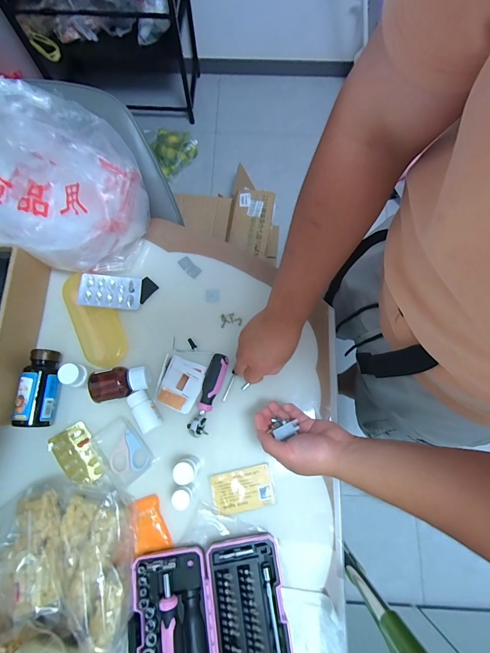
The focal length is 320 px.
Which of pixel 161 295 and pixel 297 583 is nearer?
pixel 297 583

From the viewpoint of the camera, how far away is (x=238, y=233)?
112.1 centimetres

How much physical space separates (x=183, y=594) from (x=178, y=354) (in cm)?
31.7

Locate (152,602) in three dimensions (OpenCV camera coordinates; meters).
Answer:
(-0.117, 0.348, 0.399)

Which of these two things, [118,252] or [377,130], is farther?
[118,252]

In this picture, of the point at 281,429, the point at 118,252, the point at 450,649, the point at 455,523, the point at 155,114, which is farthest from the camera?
the point at 155,114

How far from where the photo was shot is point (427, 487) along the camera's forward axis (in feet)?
0.978

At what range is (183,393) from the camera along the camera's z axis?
0.485m

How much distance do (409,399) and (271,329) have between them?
0.876 feet

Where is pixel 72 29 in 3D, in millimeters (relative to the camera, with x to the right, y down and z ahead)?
(-651, -1118, 1191)

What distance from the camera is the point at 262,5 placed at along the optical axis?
142.0 centimetres

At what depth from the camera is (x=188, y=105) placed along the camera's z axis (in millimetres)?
1504

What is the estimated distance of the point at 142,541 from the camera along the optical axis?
43.8 centimetres

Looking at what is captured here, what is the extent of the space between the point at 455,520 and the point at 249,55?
1981 millimetres

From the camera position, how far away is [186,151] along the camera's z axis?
144.6 centimetres

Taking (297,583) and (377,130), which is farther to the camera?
(297,583)

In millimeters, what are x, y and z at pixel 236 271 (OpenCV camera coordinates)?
(-14, -94, 538)

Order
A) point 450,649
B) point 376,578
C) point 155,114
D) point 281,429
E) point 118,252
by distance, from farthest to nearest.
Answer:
point 155,114 > point 376,578 > point 450,649 > point 118,252 > point 281,429

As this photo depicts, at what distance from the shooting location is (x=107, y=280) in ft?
1.696

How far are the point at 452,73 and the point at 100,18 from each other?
152.1 cm

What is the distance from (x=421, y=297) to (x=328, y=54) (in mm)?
1856

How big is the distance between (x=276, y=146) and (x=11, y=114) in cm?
132.4

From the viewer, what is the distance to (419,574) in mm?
1077
